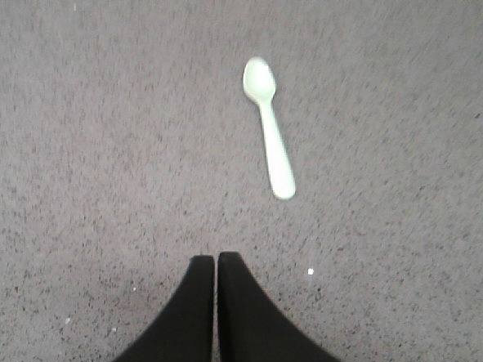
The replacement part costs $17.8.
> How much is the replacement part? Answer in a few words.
It costs $17.8.
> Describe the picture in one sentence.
A pale, whitish-green spoon lies on a speckled grey surface, with the dark gripper visible at the bottom edge.
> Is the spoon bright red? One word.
No
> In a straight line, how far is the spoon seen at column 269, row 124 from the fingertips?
11.2 inches.
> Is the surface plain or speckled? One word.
Speckled
